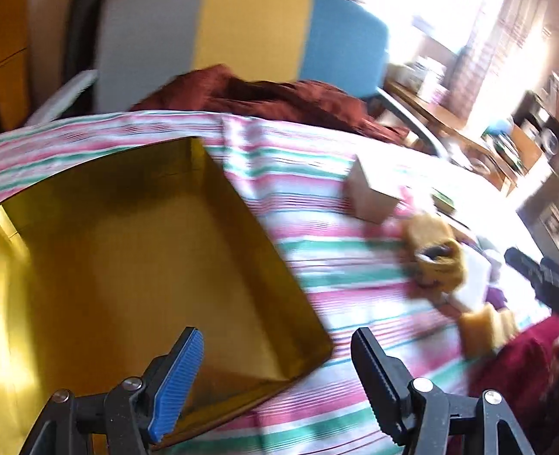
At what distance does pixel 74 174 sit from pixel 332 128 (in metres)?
0.52

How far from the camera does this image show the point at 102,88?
2.417 ft

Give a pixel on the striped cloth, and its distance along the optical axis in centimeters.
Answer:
(326, 411), 17.5 centimeters

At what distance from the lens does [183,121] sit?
1.378 ft

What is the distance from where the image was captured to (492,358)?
0.23m

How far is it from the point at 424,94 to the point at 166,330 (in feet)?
4.92

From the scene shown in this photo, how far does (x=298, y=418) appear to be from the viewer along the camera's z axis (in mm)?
168

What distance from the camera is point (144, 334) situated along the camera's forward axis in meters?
0.19

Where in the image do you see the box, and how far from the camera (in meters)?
(144,277), 0.224 meters

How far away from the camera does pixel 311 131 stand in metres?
0.50

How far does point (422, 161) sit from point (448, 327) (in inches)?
17.58

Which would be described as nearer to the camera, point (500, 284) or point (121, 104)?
point (500, 284)

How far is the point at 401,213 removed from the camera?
1.248 feet

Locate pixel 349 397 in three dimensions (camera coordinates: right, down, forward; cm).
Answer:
(6.0, 14.1, 18.5)

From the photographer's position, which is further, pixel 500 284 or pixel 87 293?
pixel 500 284

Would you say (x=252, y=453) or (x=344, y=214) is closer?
(x=252, y=453)

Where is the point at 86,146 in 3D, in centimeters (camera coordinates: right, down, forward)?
(-31.0, -14.3, 33.7)

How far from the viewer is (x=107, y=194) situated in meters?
0.28

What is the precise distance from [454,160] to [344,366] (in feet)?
4.12
